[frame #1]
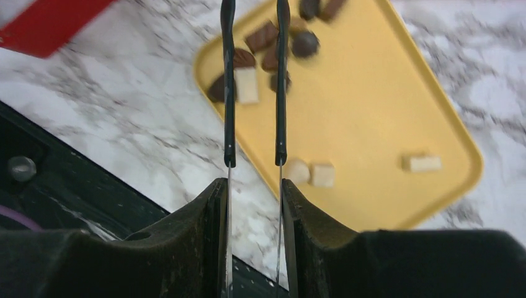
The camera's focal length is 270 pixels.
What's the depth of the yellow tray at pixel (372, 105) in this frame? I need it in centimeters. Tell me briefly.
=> Close to 30.8 centimeters.
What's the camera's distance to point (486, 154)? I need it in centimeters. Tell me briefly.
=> The depth is 31.9 centimeters.
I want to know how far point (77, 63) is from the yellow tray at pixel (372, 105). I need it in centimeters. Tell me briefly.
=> Somewhere around 33.8 centimeters.
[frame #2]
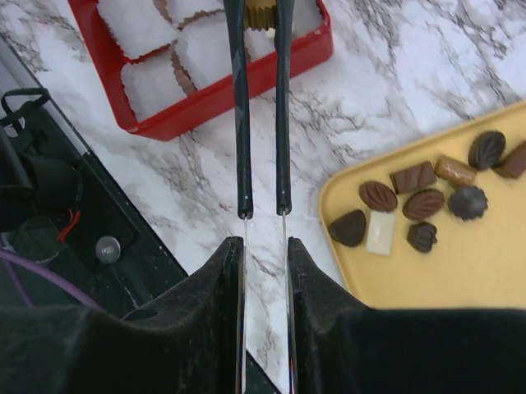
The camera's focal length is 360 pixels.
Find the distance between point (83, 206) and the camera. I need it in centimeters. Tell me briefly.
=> That's 39.0 centimeters.
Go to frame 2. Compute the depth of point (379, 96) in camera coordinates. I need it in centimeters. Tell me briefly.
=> It's 31.9 centimeters away.
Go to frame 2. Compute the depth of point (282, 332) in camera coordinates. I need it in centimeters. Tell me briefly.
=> The depth is 34.5 centimeters.
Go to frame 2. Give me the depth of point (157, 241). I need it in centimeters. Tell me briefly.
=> 37.8 centimeters from the camera.
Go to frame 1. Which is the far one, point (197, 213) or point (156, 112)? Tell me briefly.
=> Point (156, 112) is the farther one.
